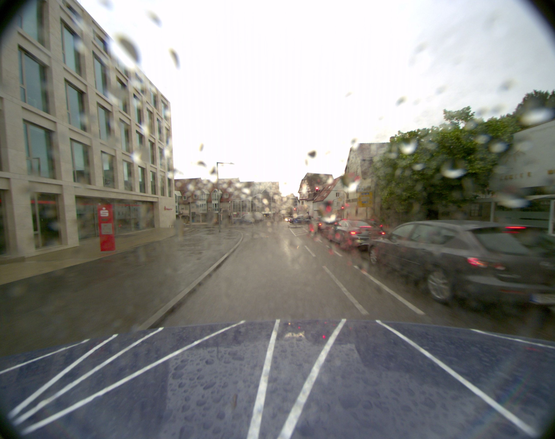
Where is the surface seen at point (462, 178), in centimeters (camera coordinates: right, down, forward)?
(1352, -314, 1432)

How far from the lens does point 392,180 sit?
18499 mm

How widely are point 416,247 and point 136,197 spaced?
24.4 m

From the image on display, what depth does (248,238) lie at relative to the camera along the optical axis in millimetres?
15952

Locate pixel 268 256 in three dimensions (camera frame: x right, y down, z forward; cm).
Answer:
(-45, 151, 842)

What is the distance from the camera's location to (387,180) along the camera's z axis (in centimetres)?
1970

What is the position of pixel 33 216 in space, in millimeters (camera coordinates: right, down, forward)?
(-13252, -259, 10524)

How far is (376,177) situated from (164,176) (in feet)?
91.4

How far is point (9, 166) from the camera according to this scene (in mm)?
9424

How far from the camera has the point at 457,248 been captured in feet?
10.5

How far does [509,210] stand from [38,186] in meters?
32.2

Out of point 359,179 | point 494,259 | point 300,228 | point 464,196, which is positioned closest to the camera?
point 494,259

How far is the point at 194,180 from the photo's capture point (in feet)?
203

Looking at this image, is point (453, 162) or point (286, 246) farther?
point (453, 162)

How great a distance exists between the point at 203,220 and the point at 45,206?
161 ft

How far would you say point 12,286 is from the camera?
5.06 meters

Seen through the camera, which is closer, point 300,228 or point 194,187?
point 300,228

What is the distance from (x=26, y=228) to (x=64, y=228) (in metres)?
2.27

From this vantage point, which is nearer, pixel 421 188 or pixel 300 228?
pixel 421 188

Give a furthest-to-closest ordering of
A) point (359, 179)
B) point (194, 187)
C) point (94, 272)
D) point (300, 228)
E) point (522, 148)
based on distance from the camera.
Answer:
point (194, 187) > point (359, 179) > point (300, 228) > point (522, 148) > point (94, 272)

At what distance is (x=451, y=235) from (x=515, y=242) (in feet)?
3.81

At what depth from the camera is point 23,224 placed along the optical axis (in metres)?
9.90

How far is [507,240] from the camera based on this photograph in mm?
3190
